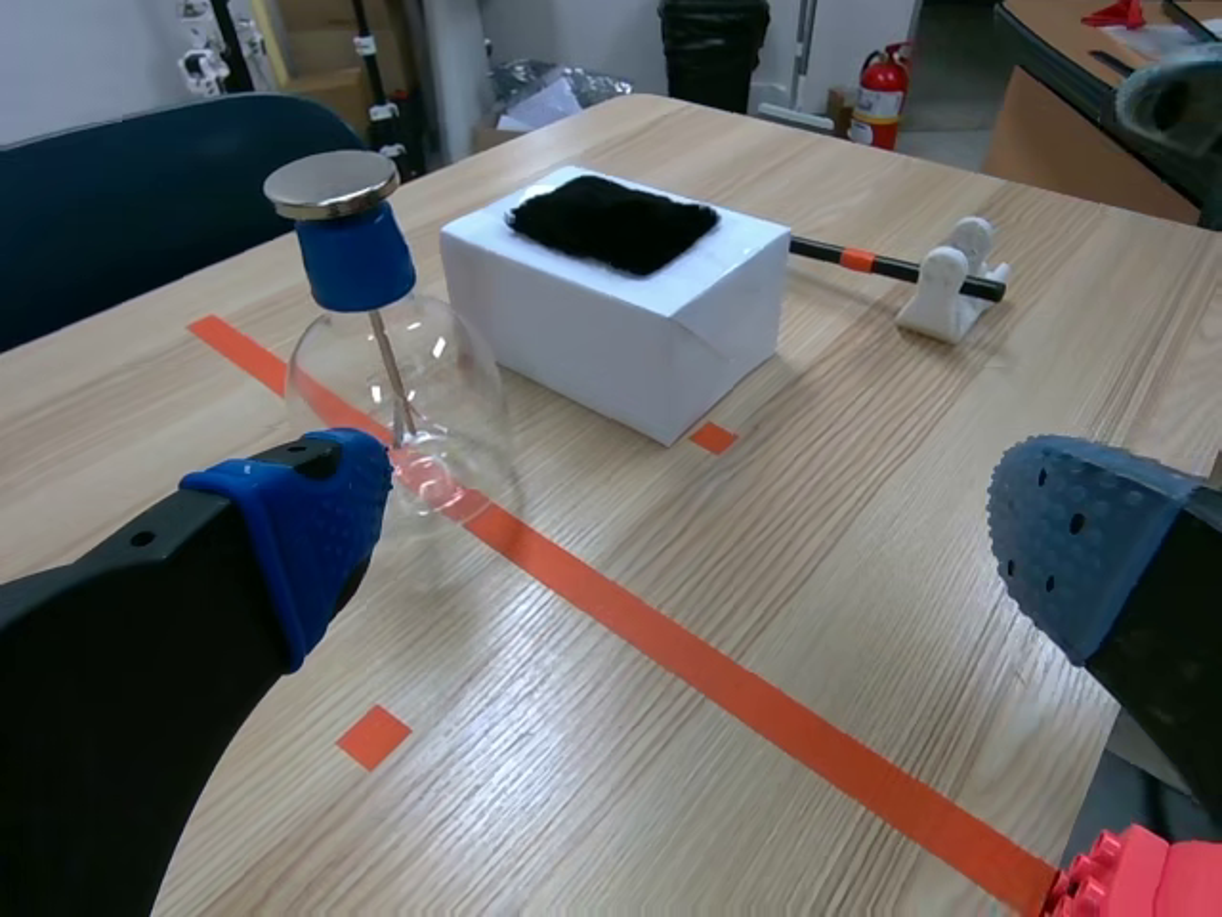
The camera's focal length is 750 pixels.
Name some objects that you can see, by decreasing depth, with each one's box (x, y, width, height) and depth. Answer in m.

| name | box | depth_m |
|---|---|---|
| cardboard box | [827, 86, 30, 52] | 2.399 |
| red fire extinguisher | [848, 42, 63, 107] | 2.280 |
| cardboard box | [472, 117, 53, 36] | 2.185 |
| black trash bin | [659, 0, 110, 113] | 2.175 |
| cardboard box | [284, 67, 88, 71] | 2.052 |
| dark blue chair | [0, 94, 365, 258] | 0.531 |
| black rod | [789, 237, 217, 65] | 0.475 |
| white plastic stand | [895, 218, 115, 126] | 0.438 |
| black fur patch | [508, 176, 212, 101] | 0.387 |
| white box | [441, 166, 349, 279] | 0.356 |
| clear glass flask | [265, 151, 252, 388] | 0.292 |

